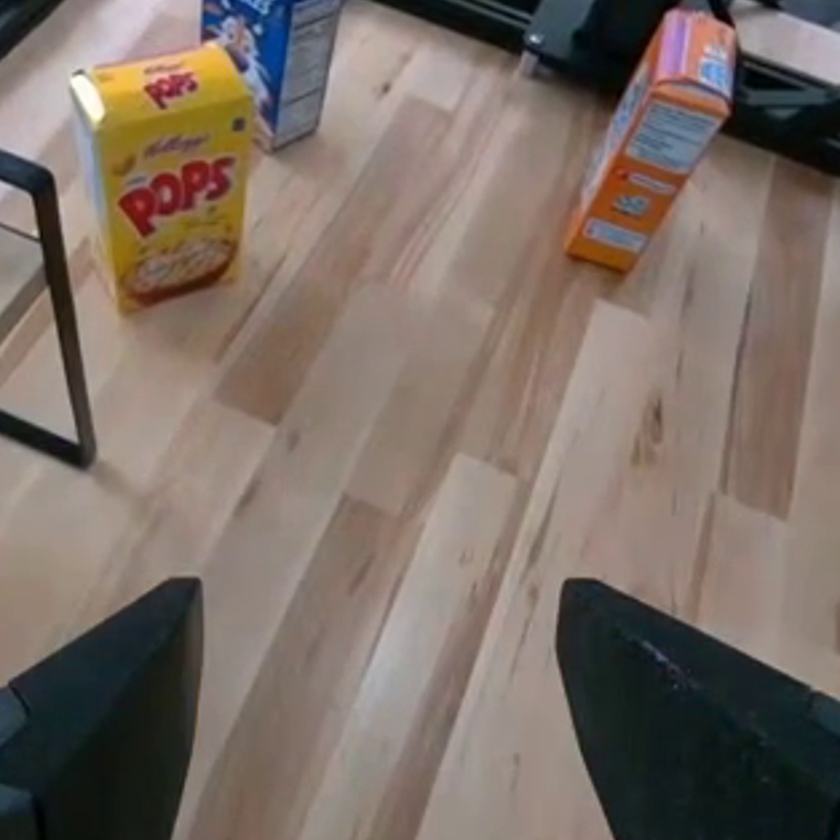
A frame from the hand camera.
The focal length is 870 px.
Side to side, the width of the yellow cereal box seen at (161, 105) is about 3 inches.
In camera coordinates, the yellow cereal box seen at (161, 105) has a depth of 15 inches.
